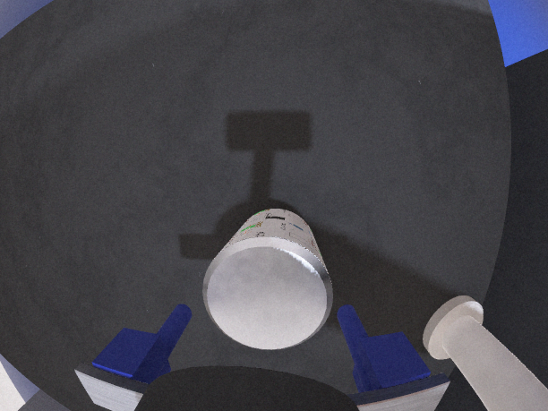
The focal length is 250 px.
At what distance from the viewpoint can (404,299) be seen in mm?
235

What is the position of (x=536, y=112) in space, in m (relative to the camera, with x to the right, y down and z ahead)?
(0.536, -0.192, 0.270)

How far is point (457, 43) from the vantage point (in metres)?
0.192

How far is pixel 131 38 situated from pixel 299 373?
0.457 m

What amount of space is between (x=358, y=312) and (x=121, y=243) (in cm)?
27.8

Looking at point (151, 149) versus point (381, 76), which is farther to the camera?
point (151, 149)

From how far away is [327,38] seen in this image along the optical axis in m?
0.205

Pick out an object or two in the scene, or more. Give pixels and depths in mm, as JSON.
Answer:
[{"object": "can", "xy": [269, 283], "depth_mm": 124}]

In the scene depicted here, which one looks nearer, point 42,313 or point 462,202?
point 462,202

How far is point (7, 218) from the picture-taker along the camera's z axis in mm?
261

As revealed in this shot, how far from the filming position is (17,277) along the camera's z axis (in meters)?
0.276

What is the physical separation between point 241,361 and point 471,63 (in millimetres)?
459

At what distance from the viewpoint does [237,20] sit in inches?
8.14

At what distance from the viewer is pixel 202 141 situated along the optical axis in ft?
0.741

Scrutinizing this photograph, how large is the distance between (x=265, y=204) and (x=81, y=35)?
360 millimetres

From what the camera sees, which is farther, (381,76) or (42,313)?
(42,313)

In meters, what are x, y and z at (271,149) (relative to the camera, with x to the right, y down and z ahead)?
(-0.002, -0.052, 0.223)

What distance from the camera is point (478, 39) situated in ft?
0.614
